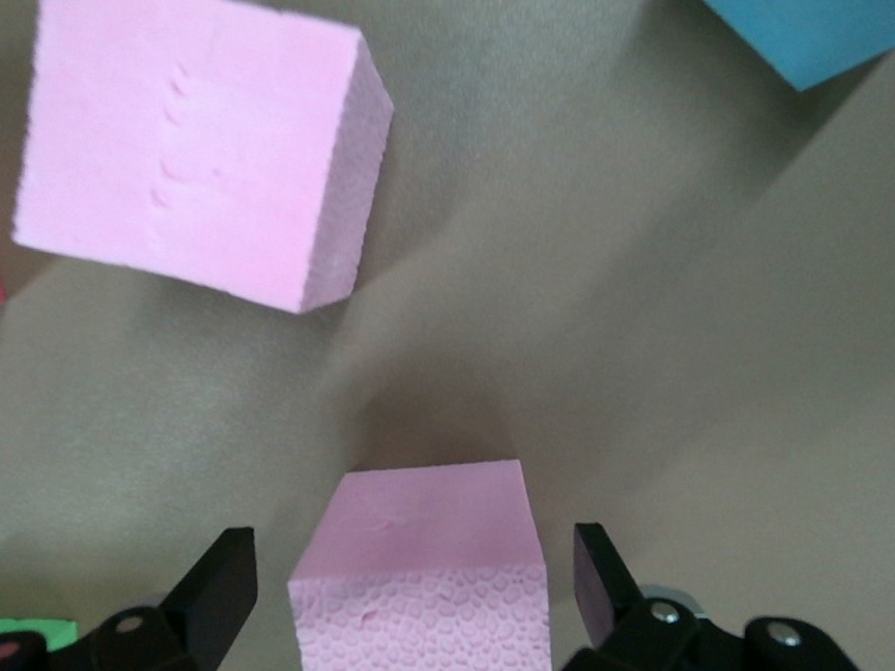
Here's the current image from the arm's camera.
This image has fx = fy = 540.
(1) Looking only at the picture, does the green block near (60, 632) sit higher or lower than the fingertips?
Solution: Lower.
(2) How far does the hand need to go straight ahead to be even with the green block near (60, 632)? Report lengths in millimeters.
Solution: 17 millimeters.
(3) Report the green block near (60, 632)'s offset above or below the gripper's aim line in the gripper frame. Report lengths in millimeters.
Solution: 44 millimeters down.
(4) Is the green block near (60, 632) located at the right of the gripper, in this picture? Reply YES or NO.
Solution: NO.
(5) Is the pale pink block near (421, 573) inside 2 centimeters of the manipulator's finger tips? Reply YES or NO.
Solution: NO.
